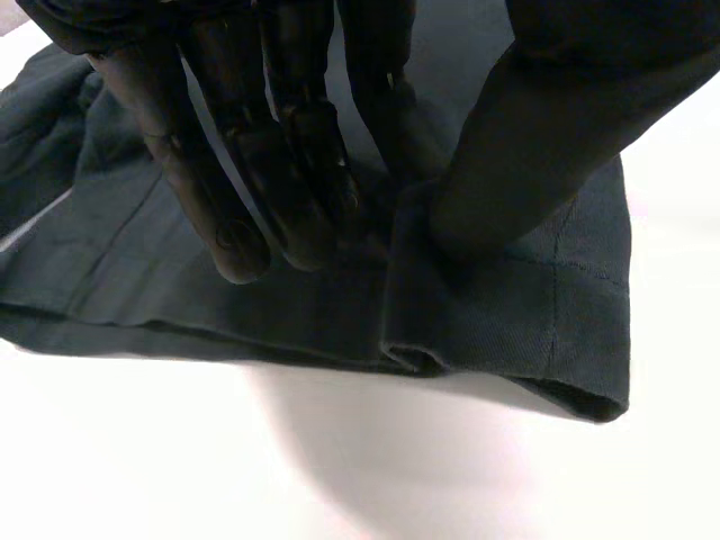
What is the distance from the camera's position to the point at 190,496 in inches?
9.23

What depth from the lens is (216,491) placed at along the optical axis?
0.234 metres

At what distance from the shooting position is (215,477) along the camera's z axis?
23.8 cm

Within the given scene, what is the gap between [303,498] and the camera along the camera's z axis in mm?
226
